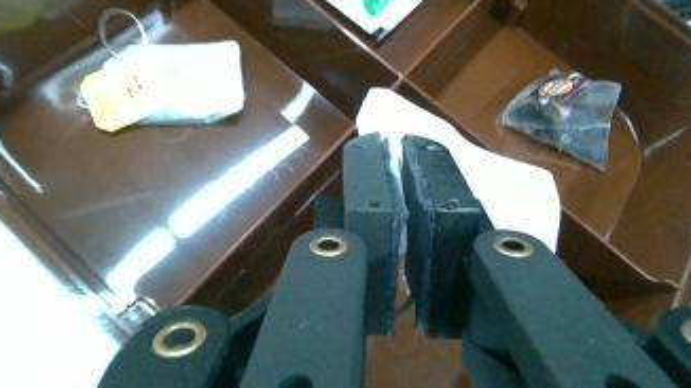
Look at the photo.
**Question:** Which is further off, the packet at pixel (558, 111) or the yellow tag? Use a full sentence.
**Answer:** Of the packet at pixel (558, 111) and the yellow tag, the camera is farther from the packet.

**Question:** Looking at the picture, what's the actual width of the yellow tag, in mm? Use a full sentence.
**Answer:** The physical width of the yellow tag comes out to 26 mm.

